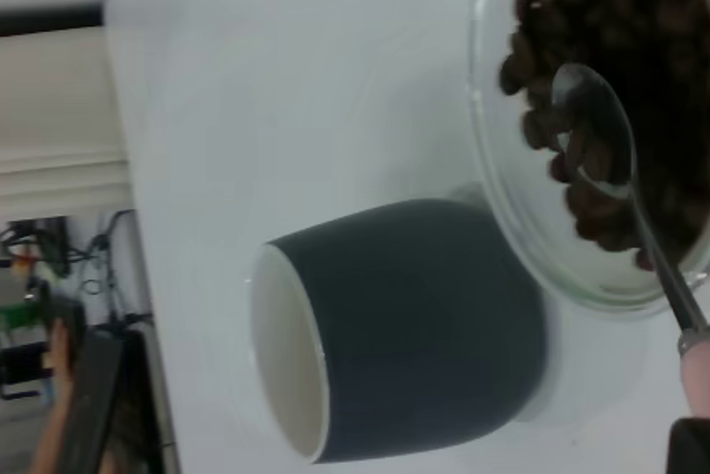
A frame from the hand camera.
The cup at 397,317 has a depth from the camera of 337 mm.
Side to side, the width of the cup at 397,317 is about 111 mm.
